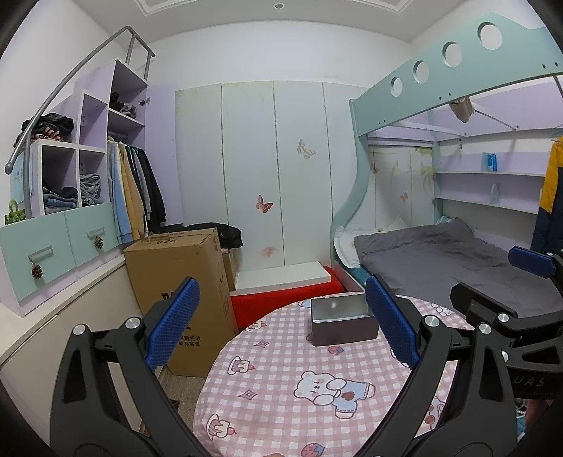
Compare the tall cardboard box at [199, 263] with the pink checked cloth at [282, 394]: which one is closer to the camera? the pink checked cloth
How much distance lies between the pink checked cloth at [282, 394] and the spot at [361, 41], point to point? 2.46 metres
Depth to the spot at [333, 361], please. 0.34 metres
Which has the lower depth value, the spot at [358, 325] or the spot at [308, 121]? the spot at [358, 325]
